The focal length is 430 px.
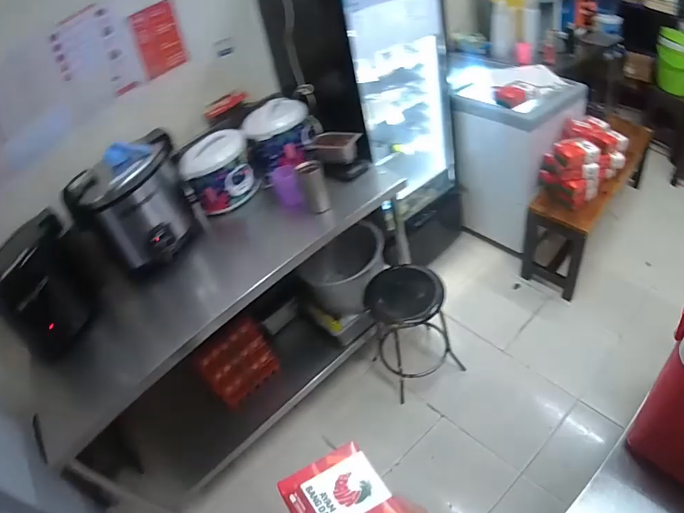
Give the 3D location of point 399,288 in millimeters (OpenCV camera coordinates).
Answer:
(202, 113, 1499)

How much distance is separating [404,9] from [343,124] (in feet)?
1.711

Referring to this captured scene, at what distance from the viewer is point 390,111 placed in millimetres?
1732

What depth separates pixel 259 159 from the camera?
151.1 centimetres

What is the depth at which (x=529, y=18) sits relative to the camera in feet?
6.327

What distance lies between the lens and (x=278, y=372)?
5.794ft

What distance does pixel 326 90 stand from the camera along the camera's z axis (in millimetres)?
1539

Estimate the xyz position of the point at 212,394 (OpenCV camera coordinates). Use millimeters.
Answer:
(-554, 551, 1644)

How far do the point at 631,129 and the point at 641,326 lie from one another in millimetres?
1038

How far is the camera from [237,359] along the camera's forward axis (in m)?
1.555

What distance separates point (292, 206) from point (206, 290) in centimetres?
43.1

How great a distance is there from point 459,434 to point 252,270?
99.0 centimetres

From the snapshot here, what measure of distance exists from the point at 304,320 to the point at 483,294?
82.9 cm

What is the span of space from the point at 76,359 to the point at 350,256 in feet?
3.749

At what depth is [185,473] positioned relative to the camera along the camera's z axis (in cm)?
161.7

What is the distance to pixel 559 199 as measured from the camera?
160.0cm

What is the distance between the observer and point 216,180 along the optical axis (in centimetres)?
147.0

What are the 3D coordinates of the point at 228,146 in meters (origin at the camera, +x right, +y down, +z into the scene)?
(-0.423, -0.398, 1.477)
